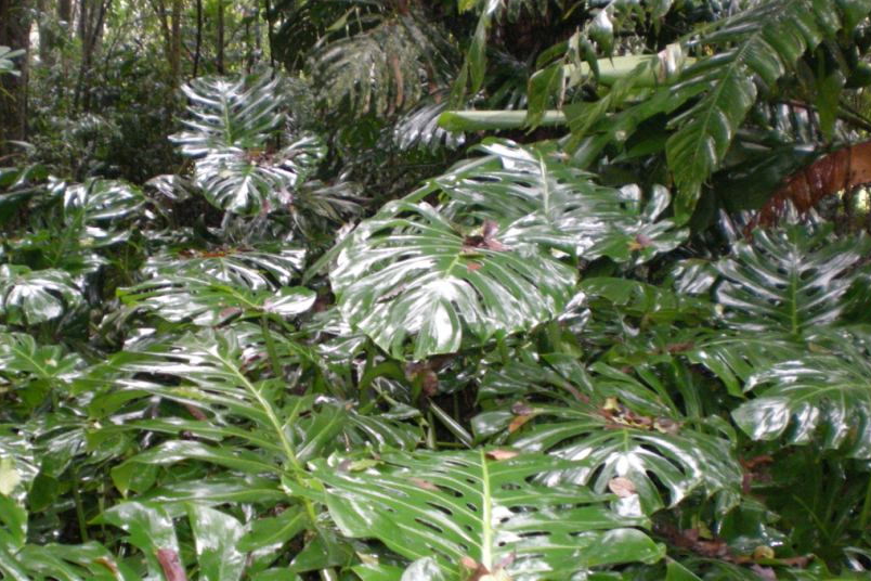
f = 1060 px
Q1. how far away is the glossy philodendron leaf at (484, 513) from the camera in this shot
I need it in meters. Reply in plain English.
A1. Along the camera's viewing axis, the glossy philodendron leaf at (484, 513) is 1.54 metres out.

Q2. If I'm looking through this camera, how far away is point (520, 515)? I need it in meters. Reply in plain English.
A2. The image puts point (520, 515) at a depth of 1.54 metres.

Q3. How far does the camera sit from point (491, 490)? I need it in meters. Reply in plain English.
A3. The distance from the camera to point (491, 490) comes out to 1.58 metres.

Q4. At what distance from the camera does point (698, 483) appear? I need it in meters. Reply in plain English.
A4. The camera is separated from point (698, 483) by 1.66 metres.

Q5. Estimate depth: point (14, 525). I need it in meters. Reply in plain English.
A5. From the lens, point (14, 525) is about 1.60 metres away.

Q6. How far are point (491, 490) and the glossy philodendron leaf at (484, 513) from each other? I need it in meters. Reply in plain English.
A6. The segment joining point (491, 490) and the glossy philodendron leaf at (484, 513) has a length of 0.05 metres.

